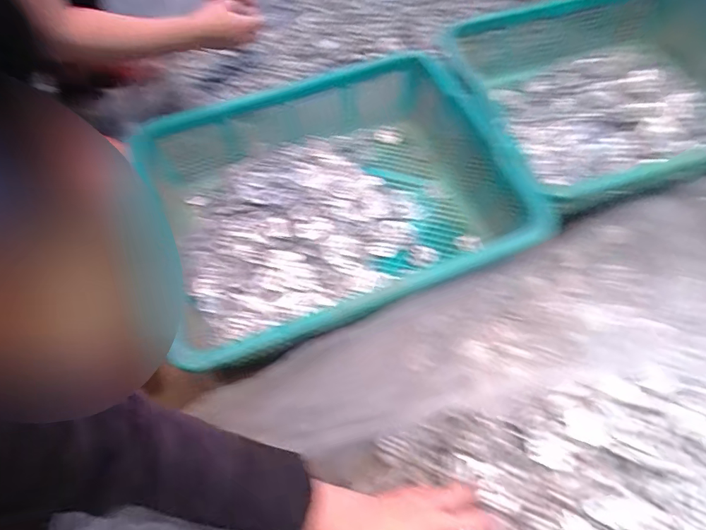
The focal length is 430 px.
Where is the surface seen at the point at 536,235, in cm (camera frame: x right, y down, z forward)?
(22.3, -3.6, 52.7)

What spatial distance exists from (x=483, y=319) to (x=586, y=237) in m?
0.21

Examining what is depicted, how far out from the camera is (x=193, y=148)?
661 millimetres

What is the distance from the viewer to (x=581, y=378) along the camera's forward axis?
473mm

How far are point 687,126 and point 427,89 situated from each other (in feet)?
1.38

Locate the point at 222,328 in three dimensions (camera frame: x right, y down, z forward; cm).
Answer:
(-16.5, 7.9, 54.7)

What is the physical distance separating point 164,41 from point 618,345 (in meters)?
0.76

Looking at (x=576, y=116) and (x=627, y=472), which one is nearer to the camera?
(x=627, y=472)

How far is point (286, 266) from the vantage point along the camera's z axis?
580mm

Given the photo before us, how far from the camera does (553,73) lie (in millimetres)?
833

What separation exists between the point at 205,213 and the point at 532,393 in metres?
0.49

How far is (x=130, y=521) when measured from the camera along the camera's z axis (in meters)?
0.45

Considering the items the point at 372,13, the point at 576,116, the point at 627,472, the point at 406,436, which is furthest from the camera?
the point at 372,13

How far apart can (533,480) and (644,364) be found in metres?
0.18

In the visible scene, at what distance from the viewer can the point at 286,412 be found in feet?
1.51

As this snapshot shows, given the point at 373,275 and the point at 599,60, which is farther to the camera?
the point at 599,60

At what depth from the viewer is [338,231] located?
62.6 cm

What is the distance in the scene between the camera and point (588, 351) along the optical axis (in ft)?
1.65

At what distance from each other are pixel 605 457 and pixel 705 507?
0.08 meters

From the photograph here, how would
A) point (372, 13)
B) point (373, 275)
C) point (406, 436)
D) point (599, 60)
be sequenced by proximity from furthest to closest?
1. point (372, 13)
2. point (599, 60)
3. point (373, 275)
4. point (406, 436)

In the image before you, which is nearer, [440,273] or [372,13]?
[440,273]

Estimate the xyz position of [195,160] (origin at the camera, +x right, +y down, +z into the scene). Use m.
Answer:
(-0.250, -0.166, 0.677)

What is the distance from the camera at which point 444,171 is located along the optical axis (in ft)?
2.31
